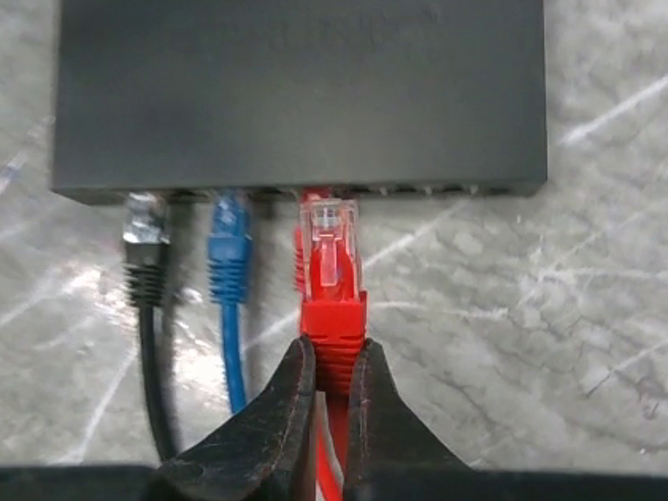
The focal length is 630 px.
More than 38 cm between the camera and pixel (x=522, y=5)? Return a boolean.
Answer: False
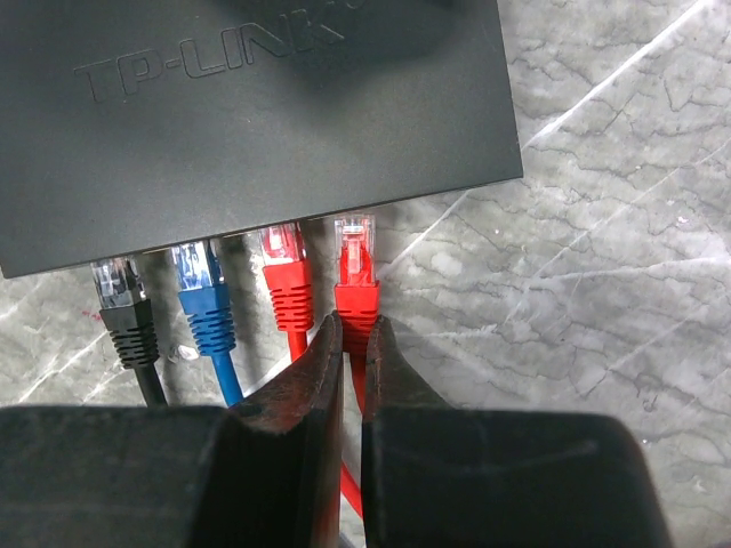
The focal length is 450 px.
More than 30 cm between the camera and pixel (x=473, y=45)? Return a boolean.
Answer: False
